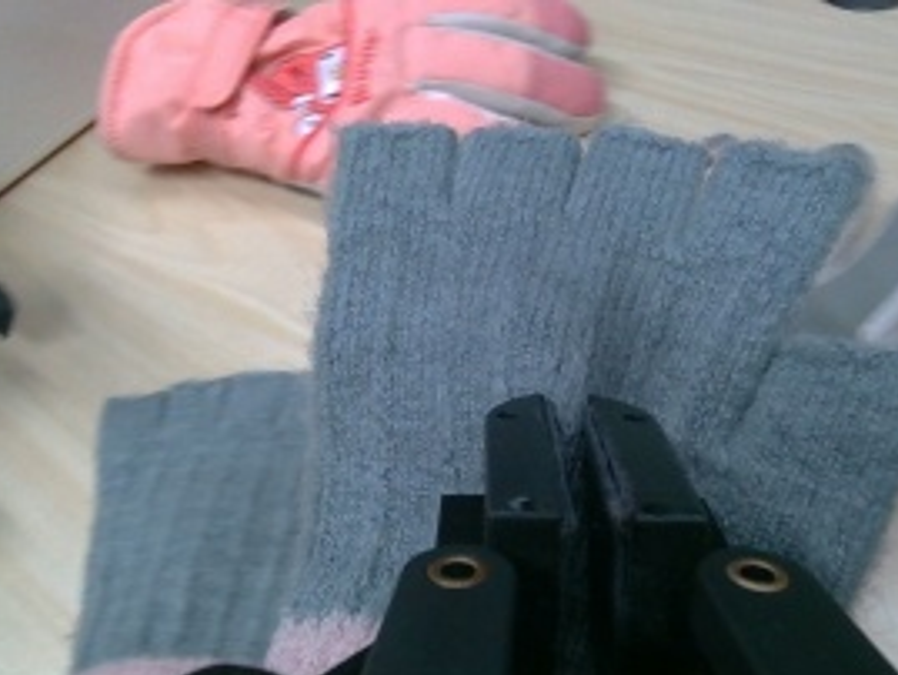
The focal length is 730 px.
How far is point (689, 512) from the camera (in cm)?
7.2
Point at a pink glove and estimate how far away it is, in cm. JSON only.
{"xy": [242, 78], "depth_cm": 30.1}
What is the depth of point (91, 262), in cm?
31.5
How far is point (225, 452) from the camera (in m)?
0.240
